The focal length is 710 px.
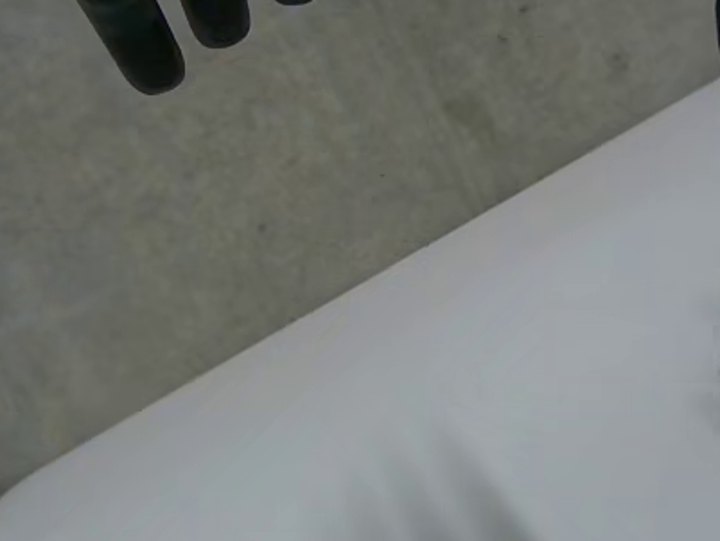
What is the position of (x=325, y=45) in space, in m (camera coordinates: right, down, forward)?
(-0.032, -0.217, 0.679)

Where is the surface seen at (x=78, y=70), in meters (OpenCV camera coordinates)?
(-0.248, -0.177, 0.640)

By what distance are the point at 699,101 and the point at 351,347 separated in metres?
0.465

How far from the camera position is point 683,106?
2.402 feet

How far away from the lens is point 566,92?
2.428 ft

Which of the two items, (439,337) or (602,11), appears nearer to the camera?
(439,337)

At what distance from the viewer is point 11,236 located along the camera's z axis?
26.08 inches

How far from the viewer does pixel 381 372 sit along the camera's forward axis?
0.531 metres

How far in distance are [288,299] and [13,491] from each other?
0.310m

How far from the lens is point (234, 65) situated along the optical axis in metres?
0.666

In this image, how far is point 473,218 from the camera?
74.6 centimetres

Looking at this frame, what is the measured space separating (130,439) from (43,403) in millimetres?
105

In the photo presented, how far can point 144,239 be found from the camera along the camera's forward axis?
687mm

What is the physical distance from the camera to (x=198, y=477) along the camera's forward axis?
1.720 feet

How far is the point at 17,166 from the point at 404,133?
0.358 meters

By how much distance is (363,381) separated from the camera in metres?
0.532

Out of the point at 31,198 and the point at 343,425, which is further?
the point at 31,198

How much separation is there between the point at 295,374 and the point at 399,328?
9.7 cm

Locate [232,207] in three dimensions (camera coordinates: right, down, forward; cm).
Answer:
(-12.2, -6.1, 69.6)

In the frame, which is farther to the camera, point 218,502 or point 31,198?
point 31,198

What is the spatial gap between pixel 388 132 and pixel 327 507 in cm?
41.1
